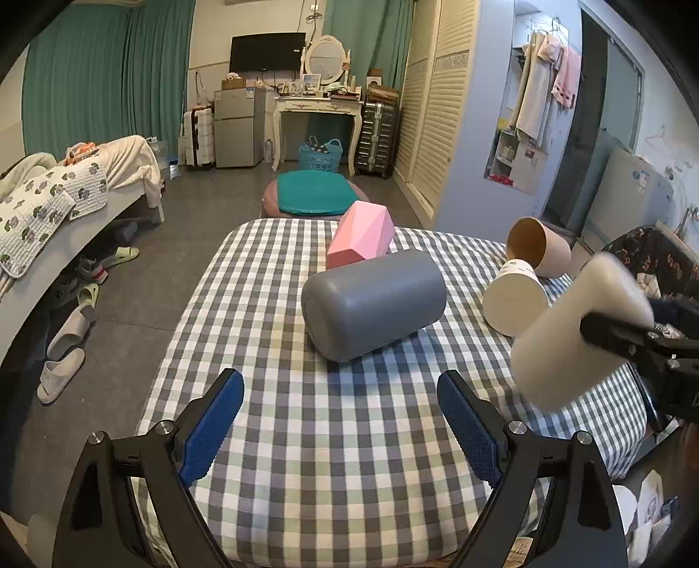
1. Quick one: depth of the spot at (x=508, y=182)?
118.7cm
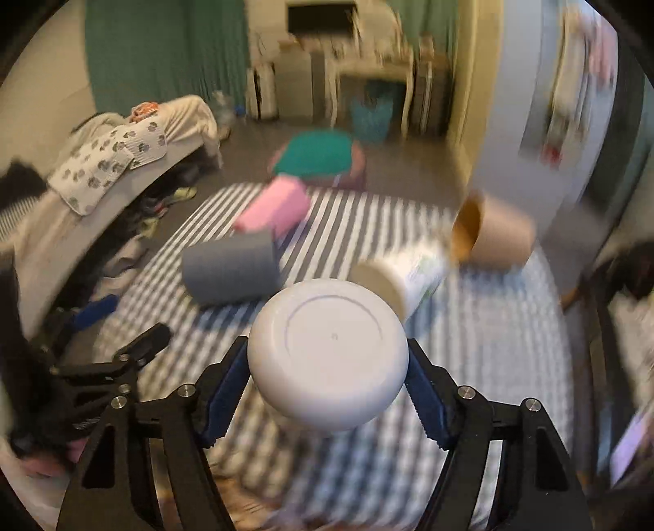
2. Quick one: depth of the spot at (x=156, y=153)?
99.6cm
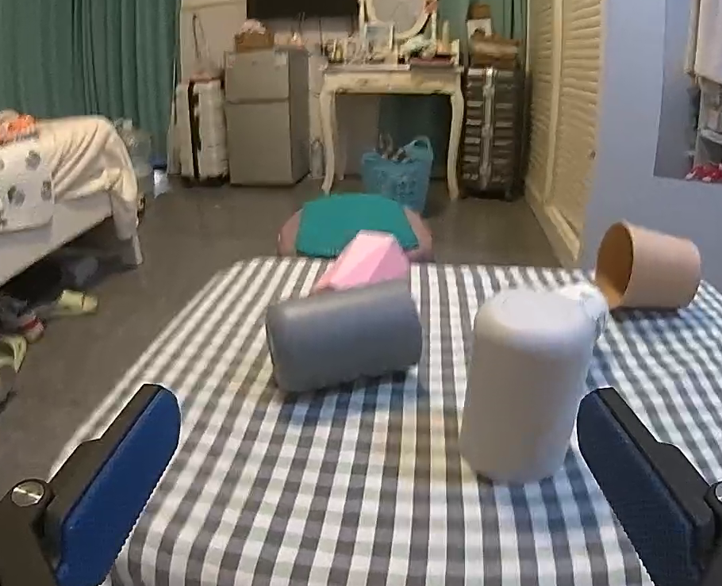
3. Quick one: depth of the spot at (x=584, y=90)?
149.5cm
